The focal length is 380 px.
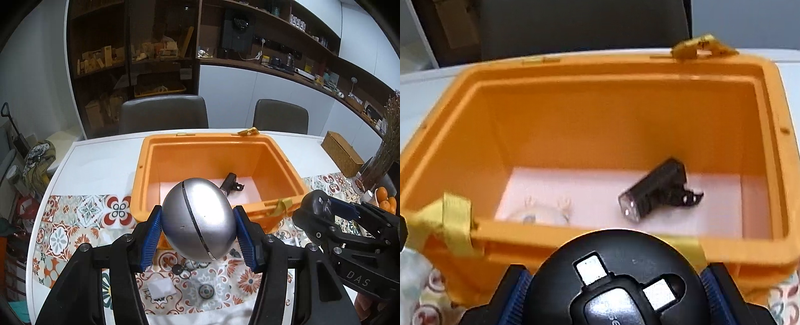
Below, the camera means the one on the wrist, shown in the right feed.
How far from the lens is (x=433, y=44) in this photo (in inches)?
46.83

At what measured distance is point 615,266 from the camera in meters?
0.101

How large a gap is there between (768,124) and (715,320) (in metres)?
0.198

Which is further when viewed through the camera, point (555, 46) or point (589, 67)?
point (555, 46)

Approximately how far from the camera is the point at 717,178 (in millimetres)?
381

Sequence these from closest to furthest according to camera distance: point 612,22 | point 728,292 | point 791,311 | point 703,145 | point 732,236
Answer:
1. point 728,292
2. point 791,311
3. point 732,236
4. point 703,145
5. point 612,22

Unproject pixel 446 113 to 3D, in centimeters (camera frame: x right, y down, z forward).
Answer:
(-14.0, -4.5, 32.7)

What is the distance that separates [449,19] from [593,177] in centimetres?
105.4

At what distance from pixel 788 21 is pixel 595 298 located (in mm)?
1011

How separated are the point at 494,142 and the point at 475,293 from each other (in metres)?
0.161

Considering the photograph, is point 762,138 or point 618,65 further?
point 618,65

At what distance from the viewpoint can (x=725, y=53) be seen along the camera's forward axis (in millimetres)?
304

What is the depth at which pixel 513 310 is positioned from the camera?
0.093 meters

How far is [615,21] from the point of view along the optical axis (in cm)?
63.9

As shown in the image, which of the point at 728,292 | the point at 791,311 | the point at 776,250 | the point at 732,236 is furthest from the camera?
the point at 732,236

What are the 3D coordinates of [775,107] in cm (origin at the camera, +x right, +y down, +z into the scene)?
(12.4, -4.0, 25.0)

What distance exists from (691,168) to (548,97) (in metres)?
0.161

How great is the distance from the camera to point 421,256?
0.392 m

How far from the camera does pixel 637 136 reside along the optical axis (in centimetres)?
37.1

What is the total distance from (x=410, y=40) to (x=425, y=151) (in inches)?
60.77

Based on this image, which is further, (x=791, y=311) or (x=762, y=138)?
(x=791, y=311)

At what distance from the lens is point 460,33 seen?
1.227 m

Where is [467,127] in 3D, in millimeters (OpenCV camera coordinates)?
(-127, -34, 350)
